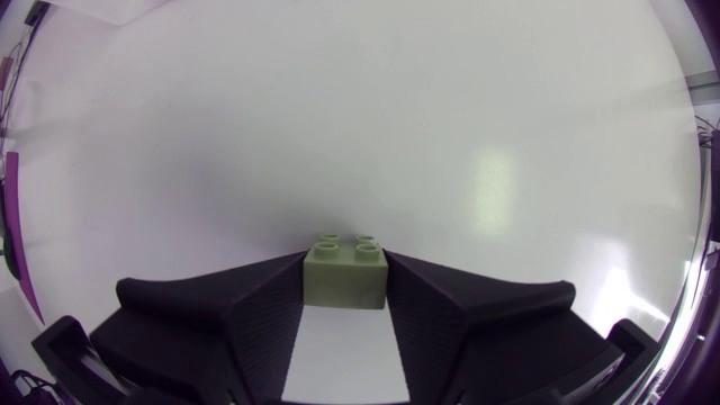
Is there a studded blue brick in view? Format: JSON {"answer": false}
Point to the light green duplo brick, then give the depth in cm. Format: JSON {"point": [345, 276], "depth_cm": 12}
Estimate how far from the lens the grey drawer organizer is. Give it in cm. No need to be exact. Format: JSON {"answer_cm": null}
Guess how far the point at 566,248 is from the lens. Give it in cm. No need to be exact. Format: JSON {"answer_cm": 15}
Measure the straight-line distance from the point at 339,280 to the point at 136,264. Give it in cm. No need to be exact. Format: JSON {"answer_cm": 17}
